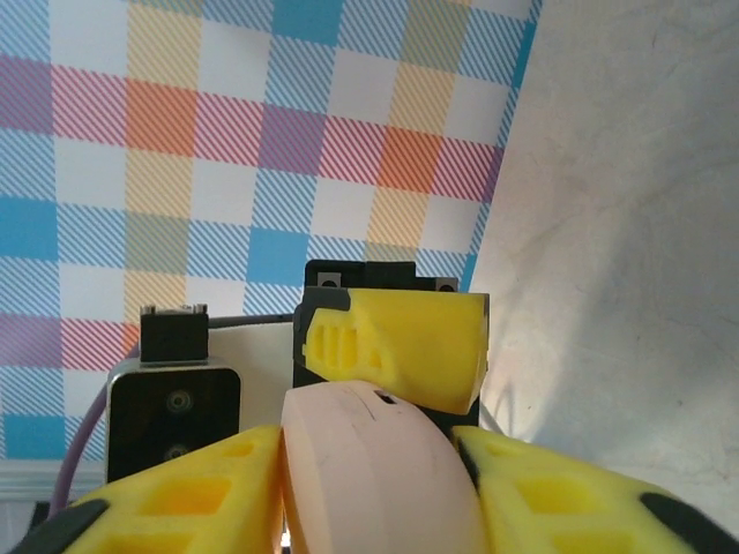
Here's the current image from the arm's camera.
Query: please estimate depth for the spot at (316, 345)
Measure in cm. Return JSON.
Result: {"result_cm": 13.3}
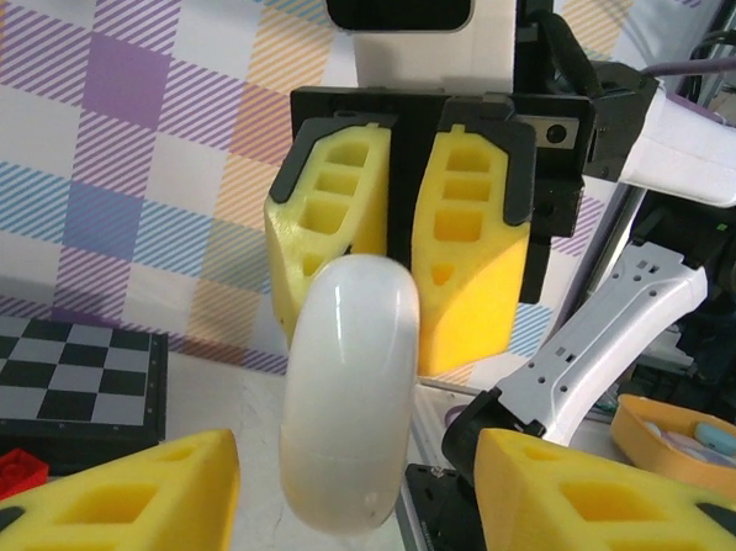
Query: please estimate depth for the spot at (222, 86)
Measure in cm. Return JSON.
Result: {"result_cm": 58.1}
